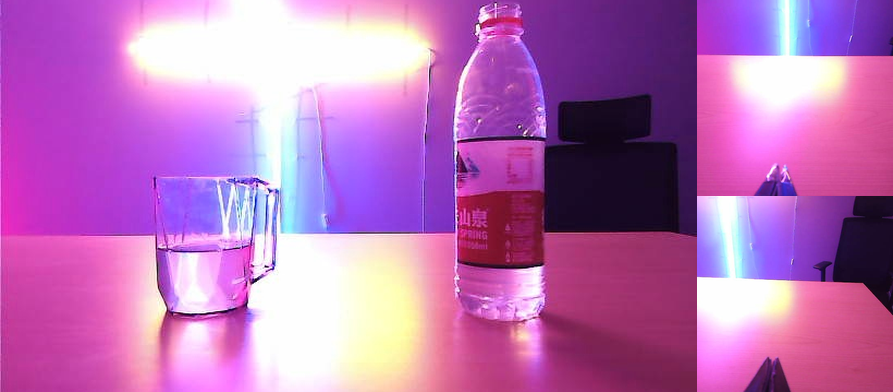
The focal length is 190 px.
is the spot at (830, 226) more distant from the lens than the spot at (880, 314)
Yes
Guess how far the vertical strip at (727, 237) is from the lens.
~1.80m
Could you estimate how far the spot at (793, 261) is from the camera?
~1.89m
Tell me the distance from the camera to the spot at (814, 219).
~1.74m
